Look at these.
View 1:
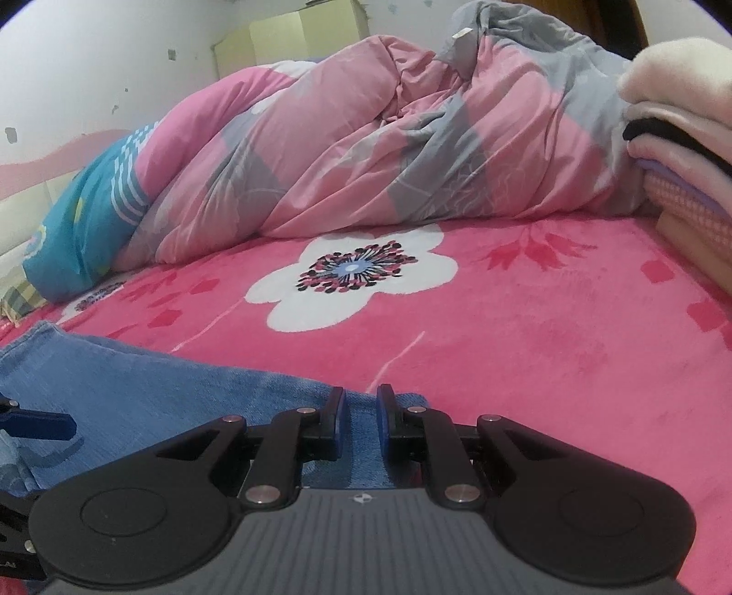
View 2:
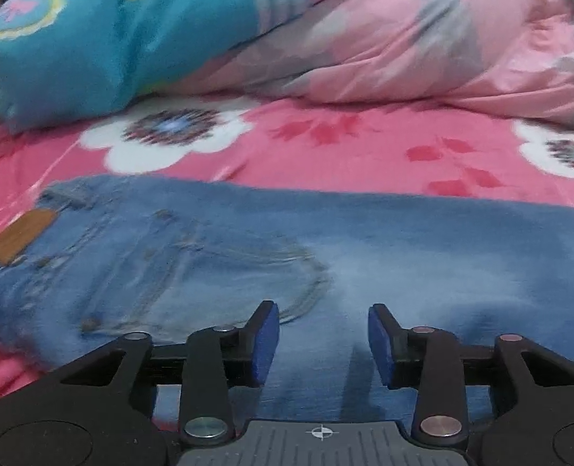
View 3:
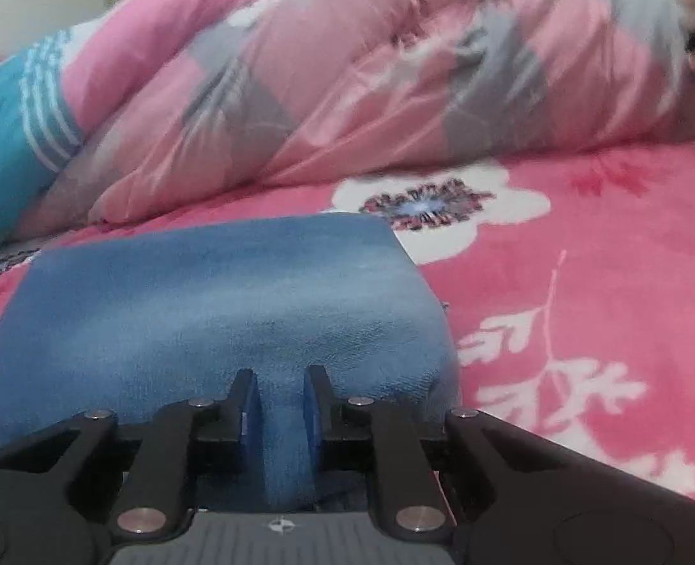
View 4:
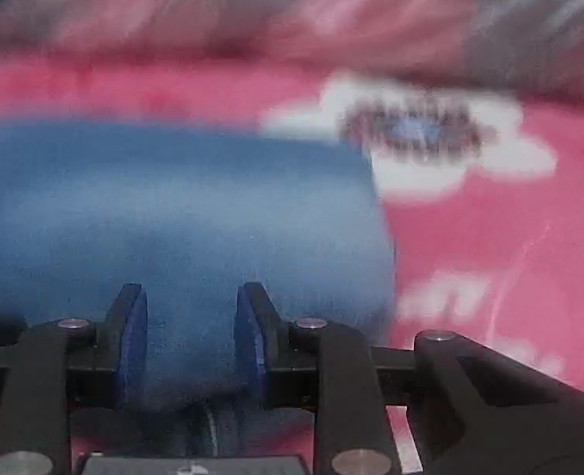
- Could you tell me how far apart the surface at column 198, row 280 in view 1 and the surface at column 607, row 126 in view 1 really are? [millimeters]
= 634
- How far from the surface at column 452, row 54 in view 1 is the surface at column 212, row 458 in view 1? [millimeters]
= 638
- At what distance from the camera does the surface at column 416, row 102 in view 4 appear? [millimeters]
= 514
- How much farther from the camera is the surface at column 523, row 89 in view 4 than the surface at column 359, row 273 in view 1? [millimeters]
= 162
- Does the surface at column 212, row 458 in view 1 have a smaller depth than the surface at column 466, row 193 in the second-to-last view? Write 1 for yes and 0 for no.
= 1
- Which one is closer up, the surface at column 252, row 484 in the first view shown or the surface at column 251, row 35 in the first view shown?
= surface at column 252, row 484 in the first view shown
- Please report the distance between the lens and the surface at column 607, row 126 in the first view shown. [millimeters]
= 321
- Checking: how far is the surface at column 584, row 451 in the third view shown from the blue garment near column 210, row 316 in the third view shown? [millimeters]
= 142
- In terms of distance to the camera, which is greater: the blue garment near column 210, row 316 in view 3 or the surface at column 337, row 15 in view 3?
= surface at column 337, row 15 in view 3
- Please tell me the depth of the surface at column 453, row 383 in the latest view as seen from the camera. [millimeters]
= 80
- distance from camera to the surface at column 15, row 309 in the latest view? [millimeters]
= 176
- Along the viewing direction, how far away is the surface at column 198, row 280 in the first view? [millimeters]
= 477
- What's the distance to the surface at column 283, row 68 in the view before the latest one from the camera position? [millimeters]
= 539
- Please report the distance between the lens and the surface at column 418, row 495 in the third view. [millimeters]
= 65
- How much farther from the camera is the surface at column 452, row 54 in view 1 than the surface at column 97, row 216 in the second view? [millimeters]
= 189
